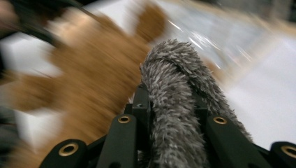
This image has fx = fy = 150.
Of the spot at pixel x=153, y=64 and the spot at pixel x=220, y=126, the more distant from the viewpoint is the spot at pixel x=153, y=64.
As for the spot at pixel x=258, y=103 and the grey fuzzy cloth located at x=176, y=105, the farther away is the spot at pixel x=258, y=103.
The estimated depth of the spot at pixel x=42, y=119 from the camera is 26.2 centimeters.
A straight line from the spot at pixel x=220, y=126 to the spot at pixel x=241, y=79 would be 23.6 centimeters long.
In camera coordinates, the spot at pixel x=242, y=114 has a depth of 21.8 centimeters.
